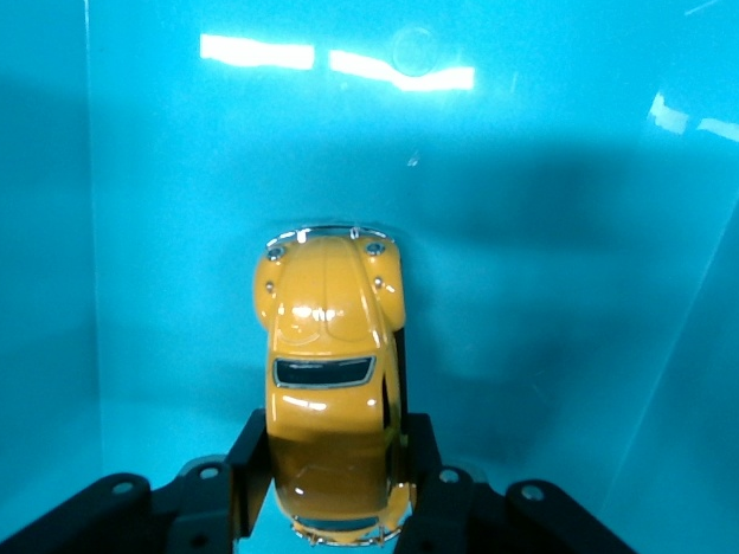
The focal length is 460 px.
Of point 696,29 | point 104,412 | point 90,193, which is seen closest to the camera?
point 696,29

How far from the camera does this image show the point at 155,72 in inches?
6.29

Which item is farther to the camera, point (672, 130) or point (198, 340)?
point (198, 340)

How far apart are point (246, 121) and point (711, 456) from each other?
18.7 cm

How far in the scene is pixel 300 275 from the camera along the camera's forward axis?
0.136m

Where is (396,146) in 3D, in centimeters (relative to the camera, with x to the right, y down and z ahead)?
(0.9, -4.5, 15.7)

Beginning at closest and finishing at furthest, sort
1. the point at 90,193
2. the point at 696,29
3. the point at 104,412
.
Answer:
the point at 696,29
the point at 90,193
the point at 104,412

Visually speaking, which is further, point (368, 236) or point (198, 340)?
point (198, 340)

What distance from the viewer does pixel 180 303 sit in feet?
0.610

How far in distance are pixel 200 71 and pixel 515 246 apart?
0.125m

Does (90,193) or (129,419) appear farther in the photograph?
(129,419)

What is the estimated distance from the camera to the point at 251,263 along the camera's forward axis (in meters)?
0.176

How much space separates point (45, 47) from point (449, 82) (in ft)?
0.423

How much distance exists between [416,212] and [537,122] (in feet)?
0.160

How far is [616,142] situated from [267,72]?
0.117 meters

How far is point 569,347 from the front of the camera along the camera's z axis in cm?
16.7

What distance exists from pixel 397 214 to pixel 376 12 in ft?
0.214

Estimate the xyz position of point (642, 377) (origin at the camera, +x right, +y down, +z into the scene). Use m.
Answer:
(0.100, 0.037, 0.166)

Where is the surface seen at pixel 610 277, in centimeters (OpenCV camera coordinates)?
(8.3, 0.0, 15.8)

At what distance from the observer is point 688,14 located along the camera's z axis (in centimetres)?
13.4

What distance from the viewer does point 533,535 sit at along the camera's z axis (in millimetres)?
98

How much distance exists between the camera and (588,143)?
147 mm

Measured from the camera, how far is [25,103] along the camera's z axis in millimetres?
142
